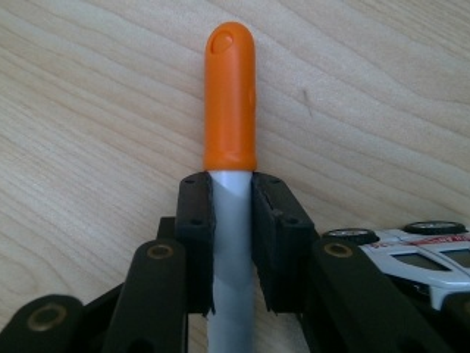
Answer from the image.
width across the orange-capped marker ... 1.4 cm
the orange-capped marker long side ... 3.9 cm
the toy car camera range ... 7.1 cm
